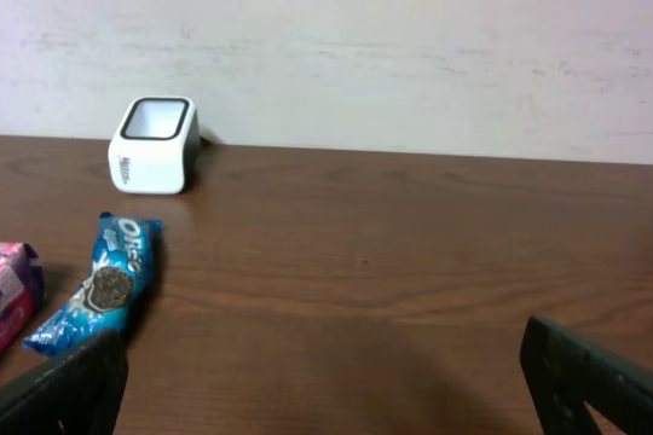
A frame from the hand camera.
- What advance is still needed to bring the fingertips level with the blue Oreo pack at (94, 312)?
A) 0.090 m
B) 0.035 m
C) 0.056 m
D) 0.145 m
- D
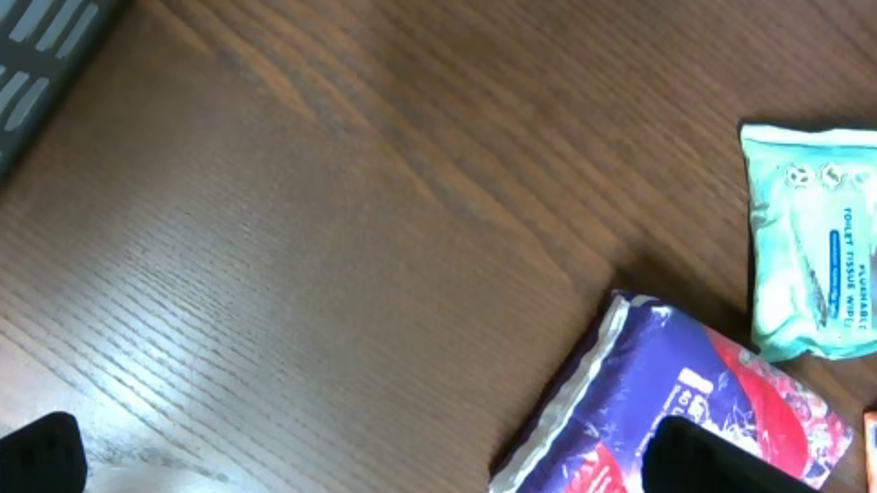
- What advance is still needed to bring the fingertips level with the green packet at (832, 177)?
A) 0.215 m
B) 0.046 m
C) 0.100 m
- A
